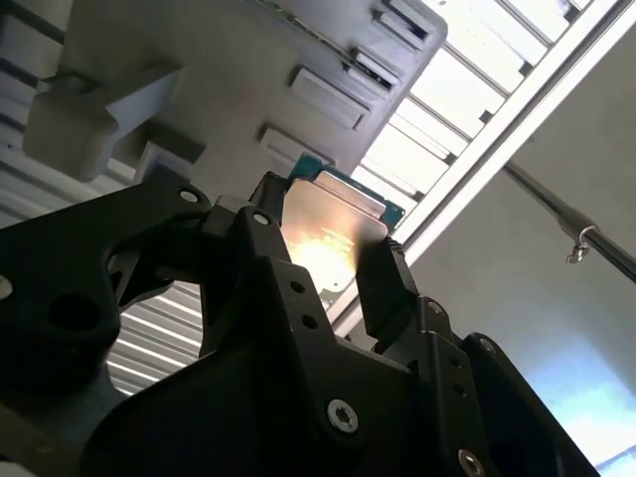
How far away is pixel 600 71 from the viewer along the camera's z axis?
1076 millimetres

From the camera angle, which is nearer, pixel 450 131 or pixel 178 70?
pixel 178 70

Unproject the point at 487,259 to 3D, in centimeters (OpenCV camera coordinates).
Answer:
(61.0, 7.9, 140.5)

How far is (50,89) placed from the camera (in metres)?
0.242

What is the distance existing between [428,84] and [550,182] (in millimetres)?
1173

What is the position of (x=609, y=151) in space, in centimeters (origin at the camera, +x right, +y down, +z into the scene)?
(90.2, -26.6, 120.0)

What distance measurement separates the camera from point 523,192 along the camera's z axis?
49.86 inches

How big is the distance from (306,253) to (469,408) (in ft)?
0.275

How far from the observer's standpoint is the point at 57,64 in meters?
0.272

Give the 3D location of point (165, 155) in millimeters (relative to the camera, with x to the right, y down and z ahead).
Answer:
(-102, -55, 263)

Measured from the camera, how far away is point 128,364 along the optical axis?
1.423ft

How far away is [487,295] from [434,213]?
4.255ft

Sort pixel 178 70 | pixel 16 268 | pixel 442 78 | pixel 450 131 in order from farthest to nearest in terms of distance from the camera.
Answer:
pixel 450 131 → pixel 442 78 → pixel 178 70 → pixel 16 268

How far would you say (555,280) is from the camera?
1463 millimetres

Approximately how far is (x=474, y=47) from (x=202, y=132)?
0.205 metres

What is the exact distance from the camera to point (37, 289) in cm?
6.1

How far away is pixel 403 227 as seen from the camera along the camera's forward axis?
0.348 m

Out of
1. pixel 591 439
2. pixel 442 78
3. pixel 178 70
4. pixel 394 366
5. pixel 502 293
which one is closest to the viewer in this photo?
pixel 394 366

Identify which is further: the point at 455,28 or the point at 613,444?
the point at 613,444

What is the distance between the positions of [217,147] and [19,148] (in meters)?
0.155

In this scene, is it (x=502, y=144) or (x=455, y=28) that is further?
(x=502, y=144)

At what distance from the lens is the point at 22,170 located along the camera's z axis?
1.024ft

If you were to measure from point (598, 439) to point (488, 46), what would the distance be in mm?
2529
